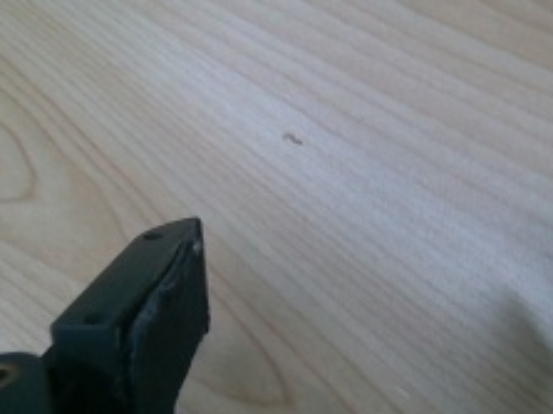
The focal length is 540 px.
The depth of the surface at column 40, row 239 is 127 millimetres.
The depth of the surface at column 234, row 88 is 139 millimetres.
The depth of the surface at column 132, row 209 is 128 millimetres.
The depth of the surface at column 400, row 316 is 111 millimetres.
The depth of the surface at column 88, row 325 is 64 millimetres.
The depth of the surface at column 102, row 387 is 64 millimetres.
